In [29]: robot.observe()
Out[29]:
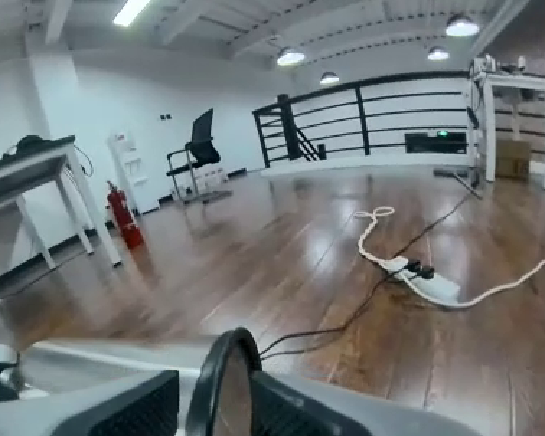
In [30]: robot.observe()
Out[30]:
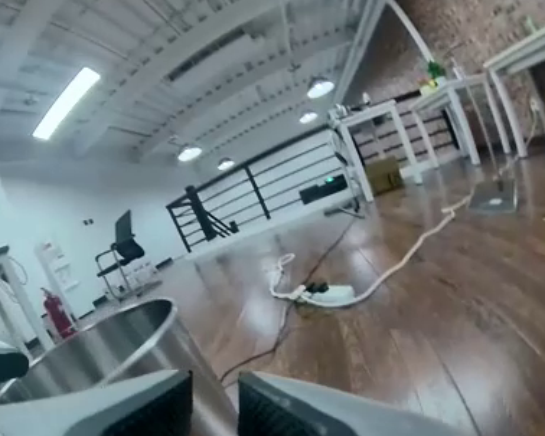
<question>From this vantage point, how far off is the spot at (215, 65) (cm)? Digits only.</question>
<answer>313.5</answer>
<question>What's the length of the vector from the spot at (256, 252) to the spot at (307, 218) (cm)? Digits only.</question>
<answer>98.8</answer>
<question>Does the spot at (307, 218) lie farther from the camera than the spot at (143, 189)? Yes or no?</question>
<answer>no</answer>
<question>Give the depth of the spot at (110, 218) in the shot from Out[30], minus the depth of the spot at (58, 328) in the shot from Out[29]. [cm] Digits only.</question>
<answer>283.9</answer>
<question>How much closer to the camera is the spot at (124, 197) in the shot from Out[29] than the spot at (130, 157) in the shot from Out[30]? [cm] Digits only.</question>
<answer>328.3</answer>
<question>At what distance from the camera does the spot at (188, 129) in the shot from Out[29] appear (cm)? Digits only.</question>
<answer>359.2</answer>
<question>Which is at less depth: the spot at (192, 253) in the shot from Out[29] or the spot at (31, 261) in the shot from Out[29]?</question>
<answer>spot at (192, 253) in the shot from Out[29]</answer>
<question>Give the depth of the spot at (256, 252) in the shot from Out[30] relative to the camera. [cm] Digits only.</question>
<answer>179.2</answer>
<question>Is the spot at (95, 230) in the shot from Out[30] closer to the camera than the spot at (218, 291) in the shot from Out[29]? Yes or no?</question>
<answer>no</answer>
